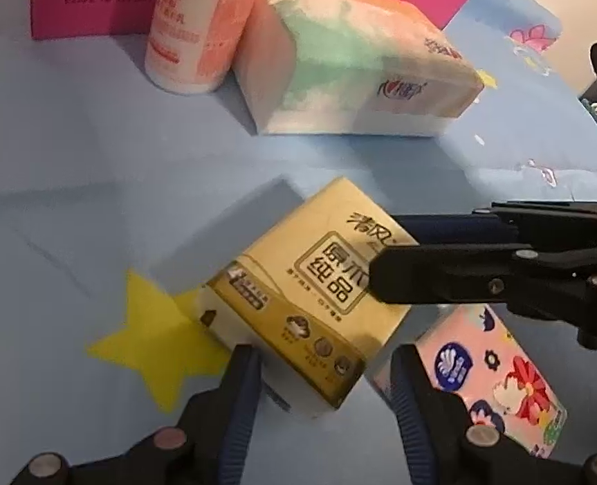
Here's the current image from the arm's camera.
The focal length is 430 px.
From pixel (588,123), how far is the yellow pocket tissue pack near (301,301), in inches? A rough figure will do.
20 in.

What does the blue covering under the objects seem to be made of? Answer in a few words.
Fabric, like a printed cloth

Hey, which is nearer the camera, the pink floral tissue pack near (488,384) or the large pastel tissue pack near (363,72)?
The pink floral tissue pack.

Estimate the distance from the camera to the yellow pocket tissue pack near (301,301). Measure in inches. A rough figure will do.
5 in.

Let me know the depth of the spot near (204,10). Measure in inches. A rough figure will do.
6 in.

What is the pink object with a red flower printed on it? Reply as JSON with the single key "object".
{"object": "tissue pack"}

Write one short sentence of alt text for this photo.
A black gripper reaches around a gold tissue pack on a blue cloth, with other packs and a bottle nearby.

